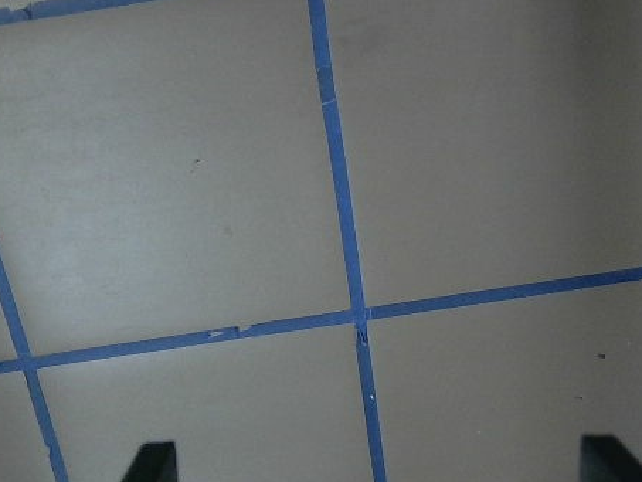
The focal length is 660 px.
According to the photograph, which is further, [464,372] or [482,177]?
[464,372]

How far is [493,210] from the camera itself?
0.459 meters

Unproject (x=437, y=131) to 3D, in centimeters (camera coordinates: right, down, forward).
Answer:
(7.8, -7.4, 44.0)

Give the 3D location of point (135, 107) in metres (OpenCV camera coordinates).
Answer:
(-0.122, -0.088, 0.432)

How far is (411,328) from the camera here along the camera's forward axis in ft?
1.595

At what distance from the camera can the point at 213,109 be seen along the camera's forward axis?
43.3cm

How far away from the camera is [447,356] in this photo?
49.5 centimetres

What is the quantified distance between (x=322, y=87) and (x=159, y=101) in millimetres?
108

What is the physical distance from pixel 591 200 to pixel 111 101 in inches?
13.13

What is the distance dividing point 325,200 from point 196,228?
0.092 metres

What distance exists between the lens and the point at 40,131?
436 millimetres

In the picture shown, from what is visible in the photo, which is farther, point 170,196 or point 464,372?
point 464,372

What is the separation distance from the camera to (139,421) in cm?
50.8

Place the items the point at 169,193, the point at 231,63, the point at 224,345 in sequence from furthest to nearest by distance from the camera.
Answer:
the point at 224,345
the point at 169,193
the point at 231,63

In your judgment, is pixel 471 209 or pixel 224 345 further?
pixel 224 345

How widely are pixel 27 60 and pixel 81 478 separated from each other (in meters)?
0.318

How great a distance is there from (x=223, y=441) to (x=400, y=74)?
0.305m

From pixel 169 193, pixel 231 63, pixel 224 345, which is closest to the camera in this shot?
pixel 231 63

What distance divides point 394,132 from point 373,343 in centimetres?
15.7

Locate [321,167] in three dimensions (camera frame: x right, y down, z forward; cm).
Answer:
(0.0, -5.0, 44.7)

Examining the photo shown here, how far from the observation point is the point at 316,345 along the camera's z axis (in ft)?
1.606

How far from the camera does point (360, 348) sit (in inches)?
19.32

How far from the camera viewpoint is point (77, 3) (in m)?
0.410
